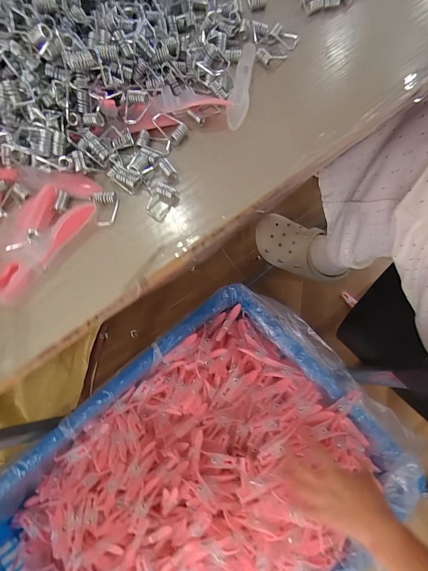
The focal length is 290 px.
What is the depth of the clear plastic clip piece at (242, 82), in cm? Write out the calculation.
Endpoints: (251, 43), (233, 131)
Physical size ≈ 6.7 cm
Size in pixels = √((251 - 233)² + (131 - 43)²) = 90 px
Distance from the camera = focal length · physical size / size in pixels = 290 · 6.7 / 90 = 21.6 cm
